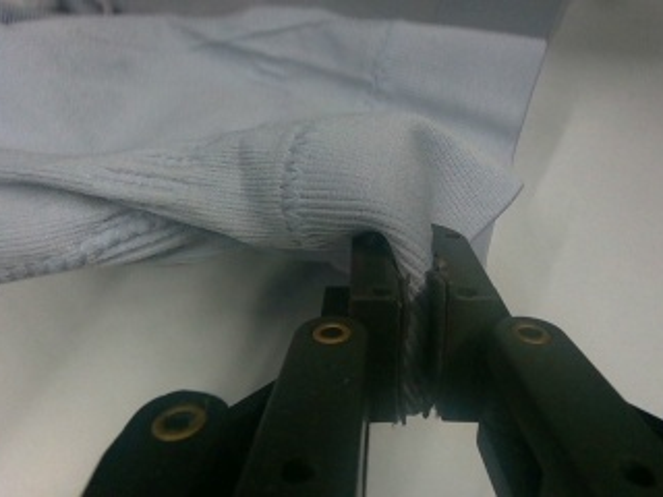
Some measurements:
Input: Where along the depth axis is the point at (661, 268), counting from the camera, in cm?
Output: Estimated at 16.6 centimetres.
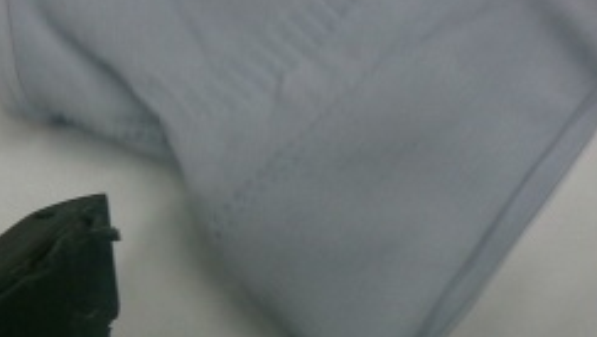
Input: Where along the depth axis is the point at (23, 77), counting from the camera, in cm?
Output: Estimated at 15.1 centimetres.
